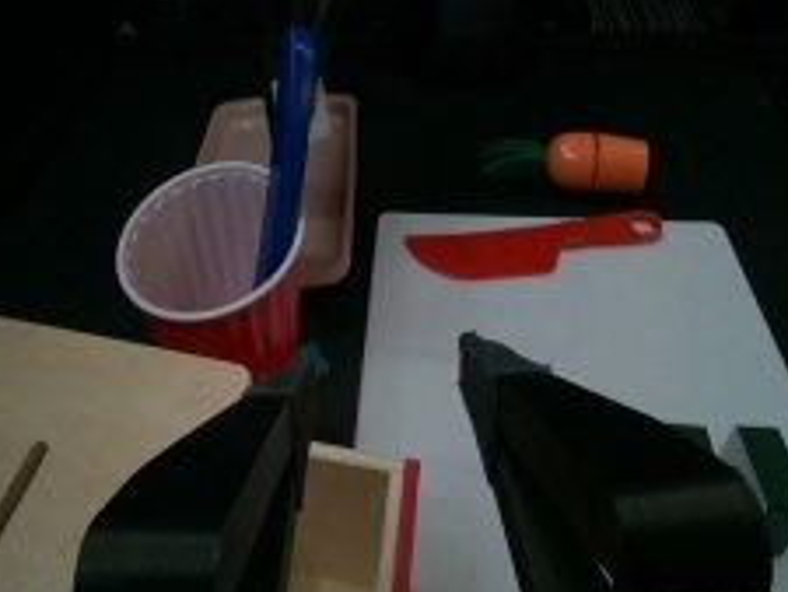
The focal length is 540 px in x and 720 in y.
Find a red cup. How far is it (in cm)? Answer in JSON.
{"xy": [187, 257], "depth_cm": 31.4}
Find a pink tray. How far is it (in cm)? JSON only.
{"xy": [239, 131], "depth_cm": 51.7}
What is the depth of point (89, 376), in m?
0.223
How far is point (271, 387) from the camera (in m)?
0.121
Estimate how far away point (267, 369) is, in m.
0.278
